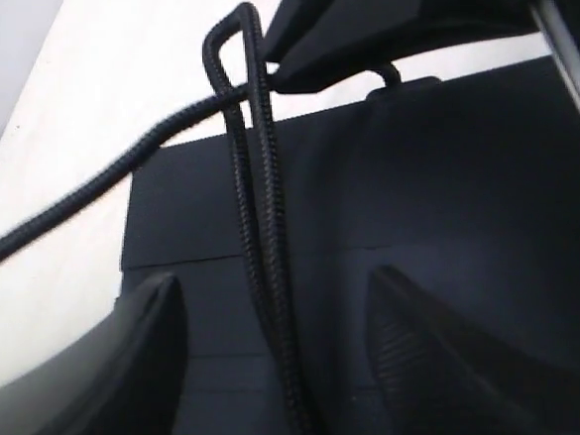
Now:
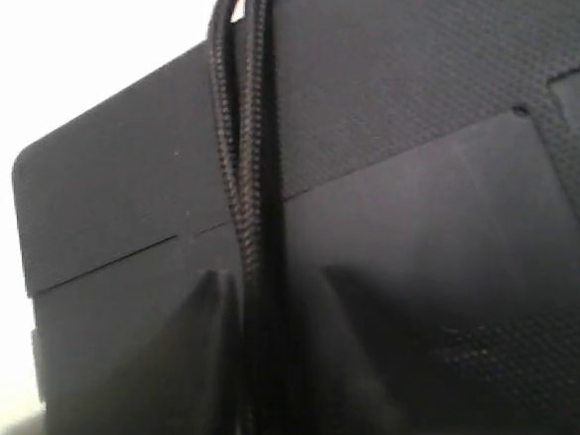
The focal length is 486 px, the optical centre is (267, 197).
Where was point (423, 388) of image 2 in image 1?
on the gripper
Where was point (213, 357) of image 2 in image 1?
on the gripper
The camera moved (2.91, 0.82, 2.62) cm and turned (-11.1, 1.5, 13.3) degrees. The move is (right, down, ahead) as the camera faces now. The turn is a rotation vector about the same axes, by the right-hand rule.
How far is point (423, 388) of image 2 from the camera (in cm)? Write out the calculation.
In image 1: it moves with the camera, so can't triangulate
Depth ≈ 6.4 cm
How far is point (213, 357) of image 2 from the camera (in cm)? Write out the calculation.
In image 1: it moves with the camera, so can't triangulate
Depth ≈ 9.2 cm
